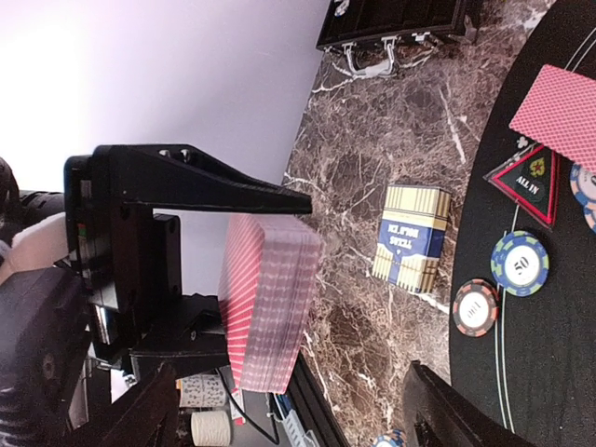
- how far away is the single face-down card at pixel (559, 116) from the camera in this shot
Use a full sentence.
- The depth at the single face-down card at pixel (559, 116) is 0.152 m.
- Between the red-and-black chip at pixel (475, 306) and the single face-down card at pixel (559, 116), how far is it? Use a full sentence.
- The single face-down card at pixel (559, 116) and the red-and-black chip at pixel (475, 306) are 0.149 m apart.
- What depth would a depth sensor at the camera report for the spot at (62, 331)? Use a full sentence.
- From the look of it, the spot at (62, 331) is 0.074 m from the camera.
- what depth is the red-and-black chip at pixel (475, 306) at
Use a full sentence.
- The distance from the camera to the red-and-black chip at pixel (475, 306) is 0.203 m.
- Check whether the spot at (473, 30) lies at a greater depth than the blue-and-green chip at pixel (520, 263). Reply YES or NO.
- YES
